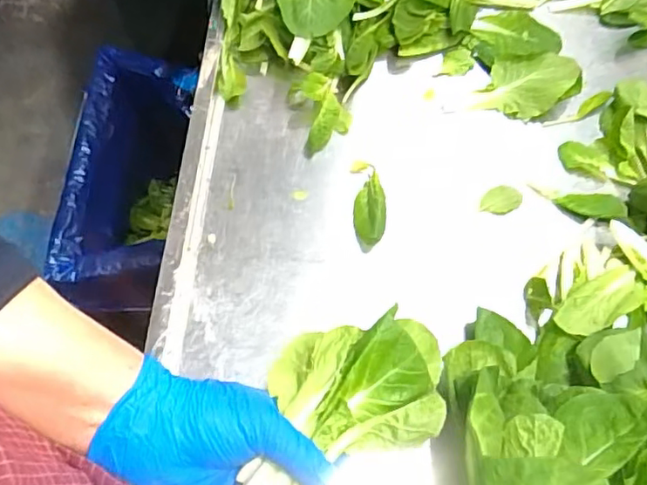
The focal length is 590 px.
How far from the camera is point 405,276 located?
0.609m

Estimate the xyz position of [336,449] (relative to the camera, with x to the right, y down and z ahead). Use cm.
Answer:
(0.8, 12.7, 36.3)

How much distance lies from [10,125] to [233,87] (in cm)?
116.8

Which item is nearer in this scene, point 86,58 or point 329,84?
point 329,84

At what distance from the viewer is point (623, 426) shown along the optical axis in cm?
41.7

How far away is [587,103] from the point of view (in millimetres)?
675

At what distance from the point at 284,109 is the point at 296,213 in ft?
0.435

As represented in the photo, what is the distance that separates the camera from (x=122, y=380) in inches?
12.90

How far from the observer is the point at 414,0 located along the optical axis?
0.698 m

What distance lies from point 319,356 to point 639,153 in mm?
448

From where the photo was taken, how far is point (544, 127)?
66.9 centimetres

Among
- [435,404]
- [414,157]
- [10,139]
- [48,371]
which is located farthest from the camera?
[10,139]

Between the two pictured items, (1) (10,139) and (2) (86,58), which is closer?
(1) (10,139)

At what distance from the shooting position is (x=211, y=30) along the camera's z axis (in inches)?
27.17

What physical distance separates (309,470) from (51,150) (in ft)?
4.860

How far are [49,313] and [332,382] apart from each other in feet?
0.567

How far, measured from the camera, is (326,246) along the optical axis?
59.9cm

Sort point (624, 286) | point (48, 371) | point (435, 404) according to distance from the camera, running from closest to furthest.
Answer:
1. point (48, 371)
2. point (435, 404)
3. point (624, 286)

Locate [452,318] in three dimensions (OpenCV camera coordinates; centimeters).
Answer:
(12.9, 7.7, 59.3)

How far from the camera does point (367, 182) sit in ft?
2.038

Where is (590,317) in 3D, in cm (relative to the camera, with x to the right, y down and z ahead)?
(24.3, 6.9, 53.8)

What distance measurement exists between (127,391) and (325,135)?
1.271 ft

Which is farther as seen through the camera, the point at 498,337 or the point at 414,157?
the point at 414,157
